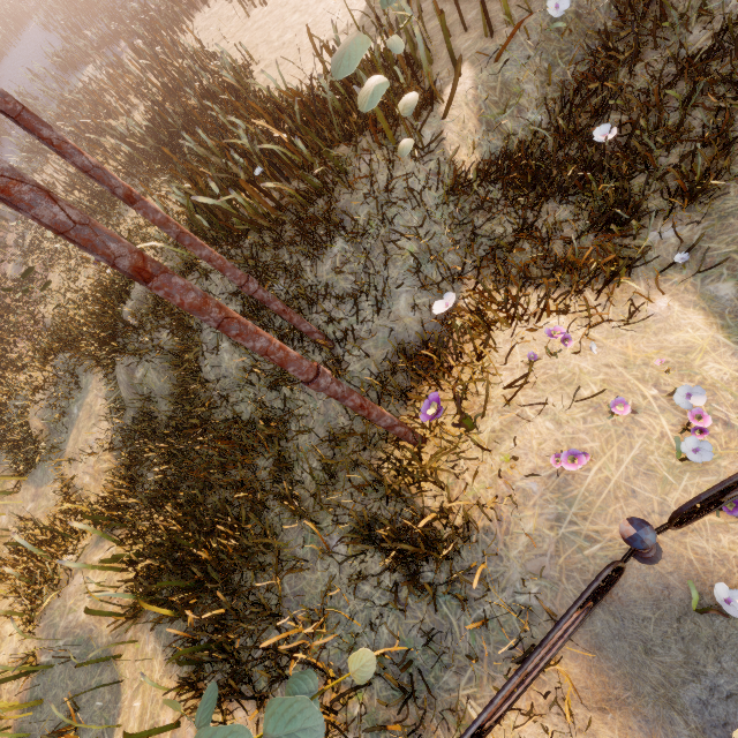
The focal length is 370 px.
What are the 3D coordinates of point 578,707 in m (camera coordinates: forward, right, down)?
(2.70, 1.53, 2.47)

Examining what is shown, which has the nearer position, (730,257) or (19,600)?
(730,257)

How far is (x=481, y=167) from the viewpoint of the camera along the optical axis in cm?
507

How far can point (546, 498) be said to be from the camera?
3.10 meters

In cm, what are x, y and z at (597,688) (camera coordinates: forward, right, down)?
(266, 165, 231)

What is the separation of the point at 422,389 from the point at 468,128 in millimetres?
3668

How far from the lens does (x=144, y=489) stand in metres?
7.58

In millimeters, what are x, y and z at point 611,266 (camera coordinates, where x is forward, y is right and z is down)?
(3820, 2513, -1057)

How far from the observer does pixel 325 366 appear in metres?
5.46

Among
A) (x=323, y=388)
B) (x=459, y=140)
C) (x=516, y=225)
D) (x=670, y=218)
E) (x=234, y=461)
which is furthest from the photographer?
(x=234, y=461)

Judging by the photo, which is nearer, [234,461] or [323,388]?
[323,388]

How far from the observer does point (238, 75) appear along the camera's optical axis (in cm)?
1067

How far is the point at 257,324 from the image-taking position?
625 cm

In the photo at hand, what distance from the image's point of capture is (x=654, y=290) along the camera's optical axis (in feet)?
12.0

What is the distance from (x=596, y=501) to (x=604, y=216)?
2856 mm

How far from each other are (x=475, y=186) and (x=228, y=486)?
5711 mm

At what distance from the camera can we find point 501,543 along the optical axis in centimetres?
319

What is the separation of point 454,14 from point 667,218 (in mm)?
5568

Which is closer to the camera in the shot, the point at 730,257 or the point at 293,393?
the point at 730,257

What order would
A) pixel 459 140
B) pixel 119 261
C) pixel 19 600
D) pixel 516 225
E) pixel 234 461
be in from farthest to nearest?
pixel 19 600 > pixel 234 461 > pixel 459 140 > pixel 516 225 > pixel 119 261

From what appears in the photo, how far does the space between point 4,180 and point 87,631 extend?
7.69 metres

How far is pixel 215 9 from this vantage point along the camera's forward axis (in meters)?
14.9

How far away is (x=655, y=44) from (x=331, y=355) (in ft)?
17.2
